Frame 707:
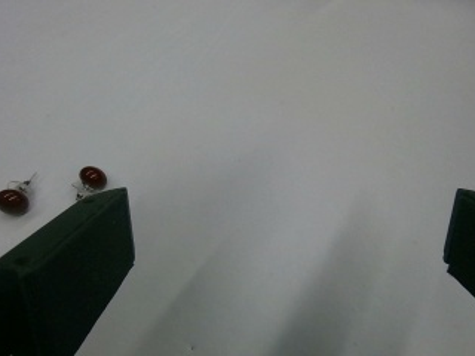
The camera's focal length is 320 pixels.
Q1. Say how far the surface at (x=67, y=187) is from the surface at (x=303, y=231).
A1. 106 mm.

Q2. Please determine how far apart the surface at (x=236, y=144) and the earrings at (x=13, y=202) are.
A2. 99 mm.

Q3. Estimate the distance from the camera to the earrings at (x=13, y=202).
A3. 133 mm.

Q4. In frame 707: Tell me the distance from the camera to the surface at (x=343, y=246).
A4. 139 mm.

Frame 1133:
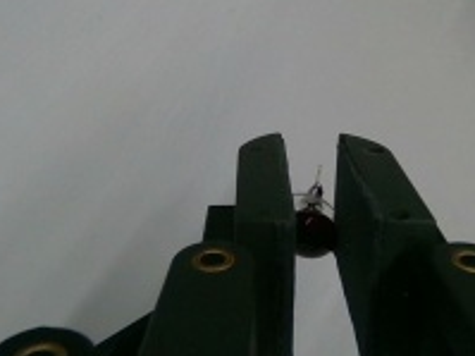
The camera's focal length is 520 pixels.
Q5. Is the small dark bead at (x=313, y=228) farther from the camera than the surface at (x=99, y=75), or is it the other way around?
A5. The surface at (x=99, y=75).

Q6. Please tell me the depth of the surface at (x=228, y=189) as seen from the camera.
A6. 183 mm.

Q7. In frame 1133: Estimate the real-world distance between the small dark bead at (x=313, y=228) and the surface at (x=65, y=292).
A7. 98 mm.

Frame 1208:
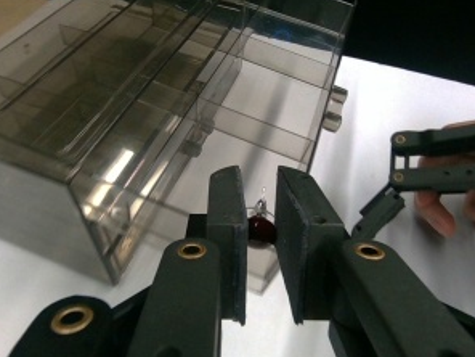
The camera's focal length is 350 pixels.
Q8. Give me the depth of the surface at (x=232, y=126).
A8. 191 mm.

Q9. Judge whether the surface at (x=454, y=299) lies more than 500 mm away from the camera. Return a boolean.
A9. False

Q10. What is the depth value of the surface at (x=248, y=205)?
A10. 249 mm.

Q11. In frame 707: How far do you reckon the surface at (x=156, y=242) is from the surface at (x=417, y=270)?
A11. 112 mm.

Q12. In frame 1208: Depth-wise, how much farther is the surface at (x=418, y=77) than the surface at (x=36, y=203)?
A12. 228 mm.

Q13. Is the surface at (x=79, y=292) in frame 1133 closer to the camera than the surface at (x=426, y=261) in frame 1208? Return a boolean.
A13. True

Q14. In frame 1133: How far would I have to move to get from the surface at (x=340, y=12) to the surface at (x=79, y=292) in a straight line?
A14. 159 mm.

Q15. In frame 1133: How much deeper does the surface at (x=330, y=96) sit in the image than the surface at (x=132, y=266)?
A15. 37 mm.

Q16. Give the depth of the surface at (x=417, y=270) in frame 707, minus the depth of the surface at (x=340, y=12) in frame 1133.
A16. -95 mm.

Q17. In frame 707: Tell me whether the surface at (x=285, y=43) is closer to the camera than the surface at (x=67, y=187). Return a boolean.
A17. False

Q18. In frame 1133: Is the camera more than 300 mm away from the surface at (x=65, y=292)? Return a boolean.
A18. False

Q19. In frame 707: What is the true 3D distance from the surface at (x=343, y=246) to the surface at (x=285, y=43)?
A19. 153 mm.

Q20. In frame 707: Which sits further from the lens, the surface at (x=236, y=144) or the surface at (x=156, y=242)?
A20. The surface at (x=236, y=144).

